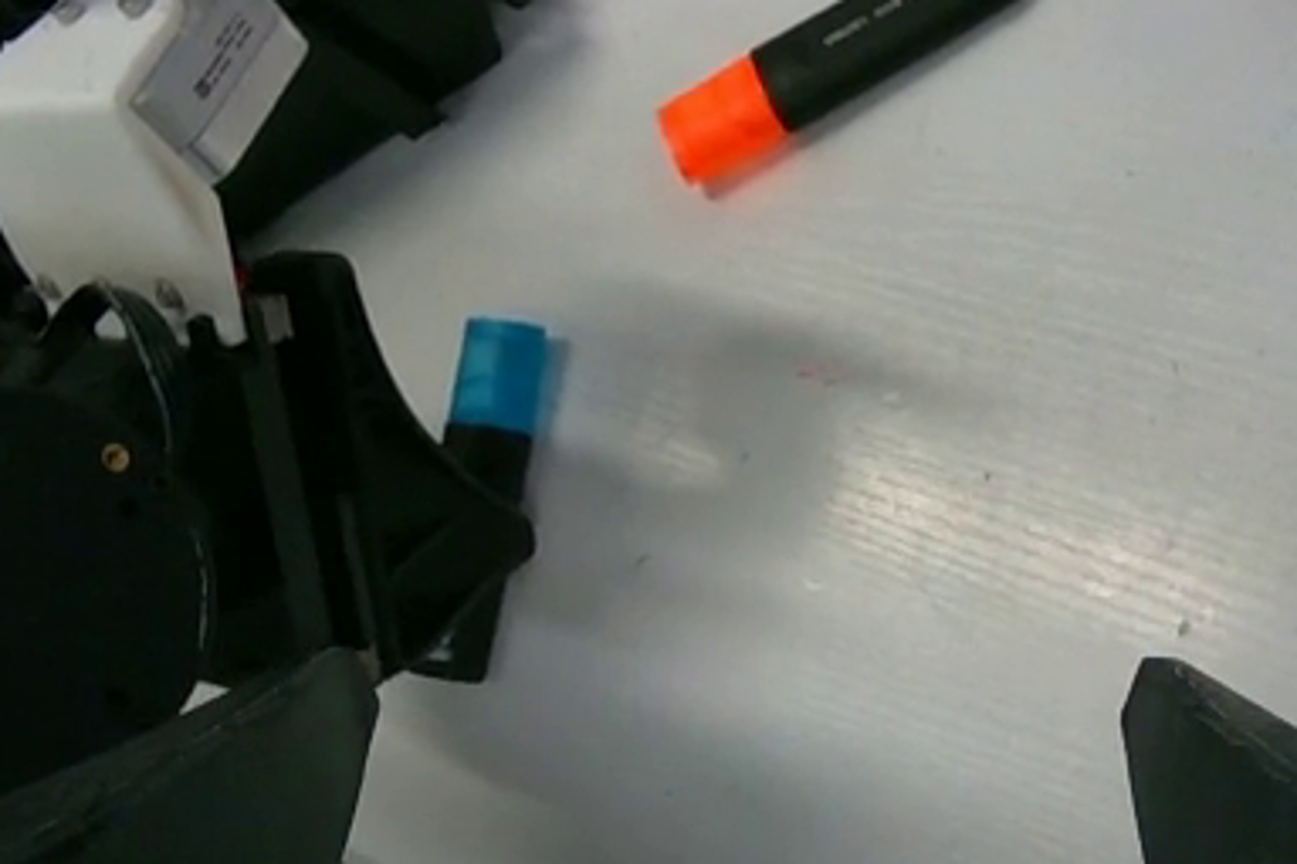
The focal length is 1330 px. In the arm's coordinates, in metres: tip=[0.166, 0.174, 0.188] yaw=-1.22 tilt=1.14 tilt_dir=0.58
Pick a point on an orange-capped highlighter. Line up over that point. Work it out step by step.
Orange-capped highlighter: at (892, 22)
Spot straight below the gripper: (1111, 751)
Offset right in the picture ≈ -0.045 m
Offset up in the picture ≈ 0.188 m
Picture right, in the arm's axes = (cos(yaw), sin(yaw)) = (cos(-1.22), sin(-1.22)) = (0.344, -0.939)
Picture up, in the arm's axes = (-sin(yaw), cos(yaw)) = (0.939, 0.344)
Move = offset right × picture right + offset up × picture up = -0.045 × (0.344, -0.939) + 0.188 × (0.939, 0.344) = (0.161, 0.107) m
Target = tip + move = (0.166, 0.174) + (0.161, 0.107) = (0.327, 0.281) m
Distance to move = √(0.161² + 0.107²) = 0.193 m
Lined up already (within 0.02 m)? 0.193 ≥ 0.02, so no
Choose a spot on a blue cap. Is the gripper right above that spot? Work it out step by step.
Blue cap: at (502, 350)
Spot straight below the gripper: (1111, 751)
Offset right in the picture ≈ -0.166 m
Offset up in the picture ≈ 0.115 m
Picture right, in the arm's axes = (cos(yaw), sin(yaw)) = (cos(-1.22), sin(-1.22)) = (0.344, -0.939)
Picture up, in the arm's axes = (-sin(yaw), cos(yaw)) = (0.939, 0.344)
Move = offset right × picture right + offset up × picture up = -0.166 × (0.344, -0.939) + 0.115 × (0.939, 0.344) = (0.051, 0.195) m
Target = tip + move = (0.166, 0.174) + (0.051, 0.195) = (0.217, 0.369) m
Distance to move = √(0.051² + 0.195²) = 0.202 m
Lined up (within 0.02 m)? 0.202 ≥ 0.02, so no
